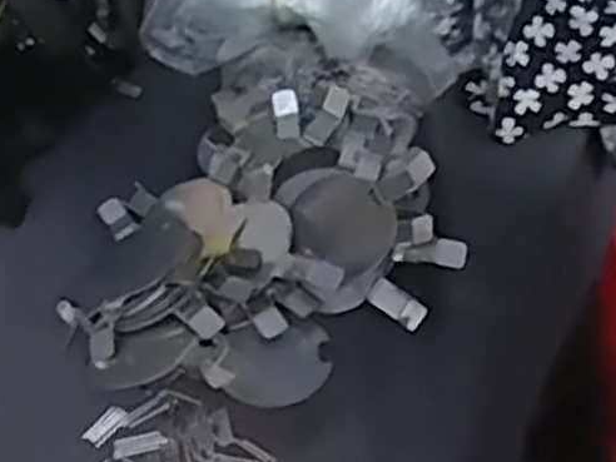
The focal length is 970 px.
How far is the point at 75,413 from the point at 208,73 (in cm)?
28.5

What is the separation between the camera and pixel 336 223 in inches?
19.38

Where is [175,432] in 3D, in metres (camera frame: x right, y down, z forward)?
(-0.059, 0.091, 0.443)

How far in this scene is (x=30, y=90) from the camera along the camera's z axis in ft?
1.990

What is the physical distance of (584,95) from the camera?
550 millimetres

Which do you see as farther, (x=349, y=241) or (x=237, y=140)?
(x=237, y=140)

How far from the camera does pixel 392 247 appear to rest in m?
0.485

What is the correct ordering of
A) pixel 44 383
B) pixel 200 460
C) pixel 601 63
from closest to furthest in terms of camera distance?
pixel 200 460 < pixel 44 383 < pixel 601 63

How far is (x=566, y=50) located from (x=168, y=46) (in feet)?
0.901

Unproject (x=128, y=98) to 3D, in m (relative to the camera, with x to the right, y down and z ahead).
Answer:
(-0.119, -0.089, 0.660)

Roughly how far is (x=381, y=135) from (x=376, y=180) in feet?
0.108

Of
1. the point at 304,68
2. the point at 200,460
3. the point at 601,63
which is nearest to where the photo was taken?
the point at 200,460

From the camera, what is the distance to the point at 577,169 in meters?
0.585

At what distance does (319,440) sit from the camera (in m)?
0.425

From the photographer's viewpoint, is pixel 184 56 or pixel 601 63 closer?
pixel 601 63

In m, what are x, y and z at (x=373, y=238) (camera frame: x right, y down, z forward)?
(0.033, 0.004, 0.487)

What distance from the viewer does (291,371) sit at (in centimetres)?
46.1

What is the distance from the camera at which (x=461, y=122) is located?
58.7 centimetres

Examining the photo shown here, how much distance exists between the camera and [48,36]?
59.0 cm

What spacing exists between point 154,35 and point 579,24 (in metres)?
0.291

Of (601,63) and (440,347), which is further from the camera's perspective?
(601,63)

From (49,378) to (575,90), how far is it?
1.065 feet

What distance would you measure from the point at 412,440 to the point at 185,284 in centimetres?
13.6
